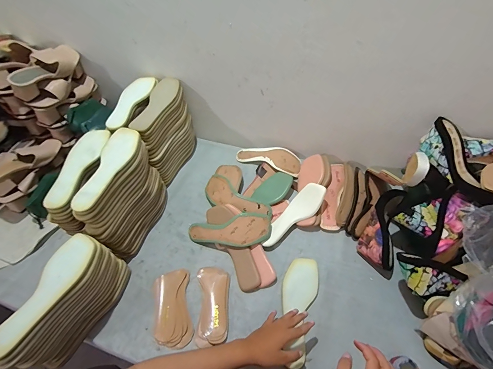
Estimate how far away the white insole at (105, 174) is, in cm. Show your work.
Endpoints: (131, 129), (76, 217)
True span: about 24.4 cm
Apparent span = sqrt((131 - 76)^2 + (217 - 129)^2) = 104 px
Focal length: about 270 px
Distance from the camera = focal length * true span / apparent span = 270 * 24.4 / 104 = 63.3 cm
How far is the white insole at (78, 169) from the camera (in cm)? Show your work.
Endpoints: (101, 129), (47, 209)
True span: about 23.1 cm
Apparent span = sqrt((101 - 47)^2 + (209 - 129)^2) = 97 px
Distance from the camera = focal length * true span / apparent span = 270 * 23.1 / 97 = 64.3 cm
